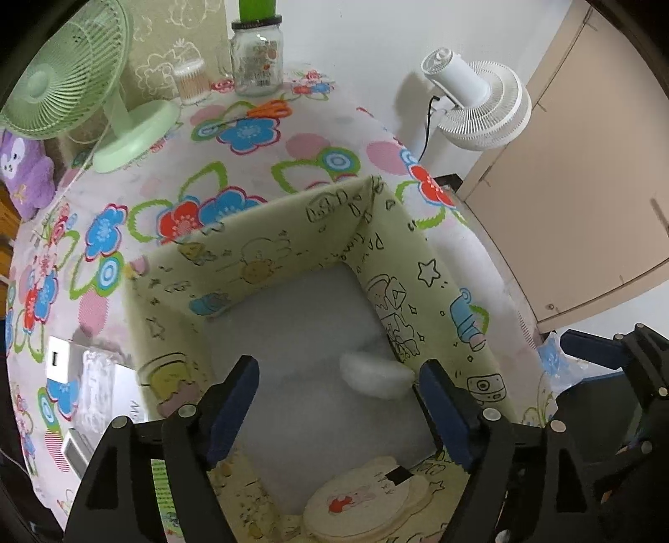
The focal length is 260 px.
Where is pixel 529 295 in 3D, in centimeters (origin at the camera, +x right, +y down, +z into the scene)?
(100.0, 1.7, 106.8)

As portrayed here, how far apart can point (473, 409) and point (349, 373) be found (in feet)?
0.341

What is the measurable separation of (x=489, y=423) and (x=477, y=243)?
23.5 cm

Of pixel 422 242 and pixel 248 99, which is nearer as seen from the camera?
pixel 422 242

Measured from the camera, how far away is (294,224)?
133 millimetres

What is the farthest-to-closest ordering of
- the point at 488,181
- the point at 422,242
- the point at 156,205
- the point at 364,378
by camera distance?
1. the point at 488,181
2. the point at 156,205
3. the point at 364,378
4. the point at 422,242

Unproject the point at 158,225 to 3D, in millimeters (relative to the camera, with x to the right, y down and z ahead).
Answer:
(-187, -69, 216)

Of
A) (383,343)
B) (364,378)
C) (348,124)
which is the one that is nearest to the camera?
(364,378)

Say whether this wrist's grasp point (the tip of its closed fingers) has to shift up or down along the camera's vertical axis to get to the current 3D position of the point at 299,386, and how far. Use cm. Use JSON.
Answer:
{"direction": "down", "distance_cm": 3.4}

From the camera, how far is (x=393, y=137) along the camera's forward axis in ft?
0.977

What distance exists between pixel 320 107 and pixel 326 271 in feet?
0.890

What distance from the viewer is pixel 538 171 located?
0.737m

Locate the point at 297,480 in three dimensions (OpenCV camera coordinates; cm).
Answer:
(-2.9, 13.9, 15.1)

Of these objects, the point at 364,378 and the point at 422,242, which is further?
the point at 364,378

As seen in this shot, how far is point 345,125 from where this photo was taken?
11.55 inches

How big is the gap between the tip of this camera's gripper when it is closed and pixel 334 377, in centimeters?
5.8

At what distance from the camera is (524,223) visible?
0.934m

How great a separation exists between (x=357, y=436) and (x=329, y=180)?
0.792ft

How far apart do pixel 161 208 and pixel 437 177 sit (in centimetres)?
125.2

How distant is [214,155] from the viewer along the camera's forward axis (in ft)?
0.832

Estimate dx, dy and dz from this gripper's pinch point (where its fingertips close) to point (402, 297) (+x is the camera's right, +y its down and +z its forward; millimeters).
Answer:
(38, -31, 13)

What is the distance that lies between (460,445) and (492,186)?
51.57 inches

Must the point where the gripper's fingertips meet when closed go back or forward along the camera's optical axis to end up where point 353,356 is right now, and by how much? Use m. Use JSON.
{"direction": "forward", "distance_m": 0.048}

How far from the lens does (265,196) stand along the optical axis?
23.8 centimetres

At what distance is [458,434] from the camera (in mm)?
71

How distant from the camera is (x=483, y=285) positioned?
0.233 m

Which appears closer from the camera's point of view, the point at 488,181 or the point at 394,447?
the point at 394,447
